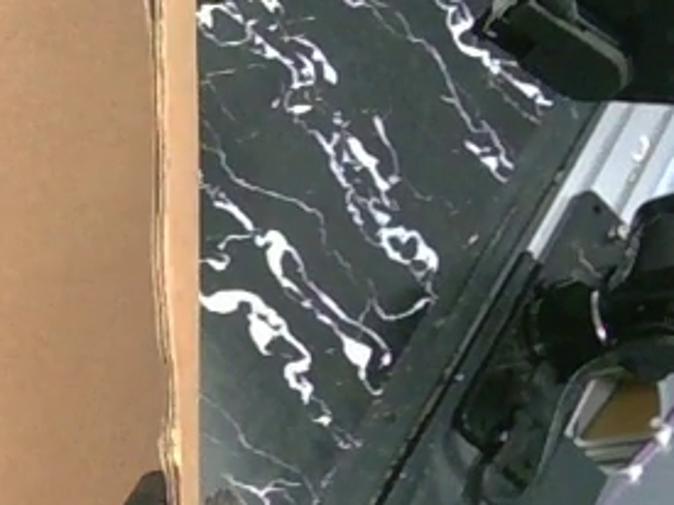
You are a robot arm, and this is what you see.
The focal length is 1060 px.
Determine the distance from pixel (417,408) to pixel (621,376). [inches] 6.4 in.
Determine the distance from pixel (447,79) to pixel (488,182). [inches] 2.8 in.
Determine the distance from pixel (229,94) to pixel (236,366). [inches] 6.1 in.
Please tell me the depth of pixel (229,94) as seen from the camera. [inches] 23.9 in.
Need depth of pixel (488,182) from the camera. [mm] 697 mm.
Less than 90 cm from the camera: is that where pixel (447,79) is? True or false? True.
